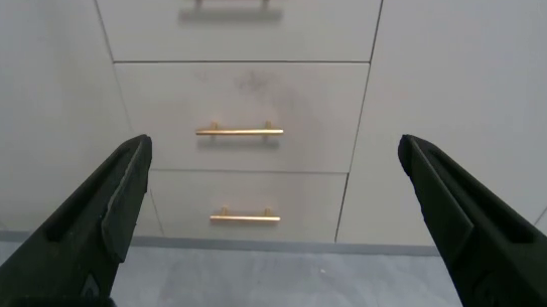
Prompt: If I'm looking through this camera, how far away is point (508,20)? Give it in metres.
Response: approx. 0.465 metres

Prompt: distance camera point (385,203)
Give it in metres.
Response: approx. 0.706 metres

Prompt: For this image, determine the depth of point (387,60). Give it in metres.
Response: approx. 0.505 metres

